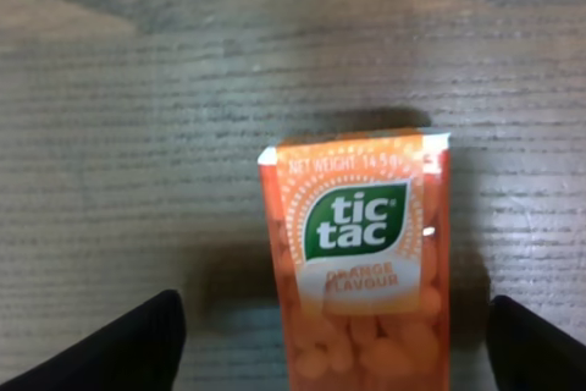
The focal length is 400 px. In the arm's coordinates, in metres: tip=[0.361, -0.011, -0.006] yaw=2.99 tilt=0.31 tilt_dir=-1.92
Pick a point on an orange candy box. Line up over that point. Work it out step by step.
Orange candy box: at (361, 257)
Where the gripper would land: (328, 318)
Error right in the image ≈ 0.007 m
Error up in the image ≈ 0.021 m
Image right, in the arm's axes = (cos(yaw), sin(yaw)) = (cos(2.99), sin(2.99)) = (-0.989, 0.151)
Image up, in the arm's axes = (-sin(yaw), cos(yaw)) = (-0.151, -0.989)
Move = error right × image right + error up × image up = 0.007 × (-0.989, 0.151) + 0.021 × (-0.151, -0.989) = (-0.010, -0.020) m
Target = tip + move = (0.361, -0.011) + (-0.010, -0.020) = (0.351, -0.031) m
Distance to move = √((-0.010)² + (-0.020)²) = 0.022 m
Lined up already (within 0.02 m)? 0.022 ≥ 0.02, so no
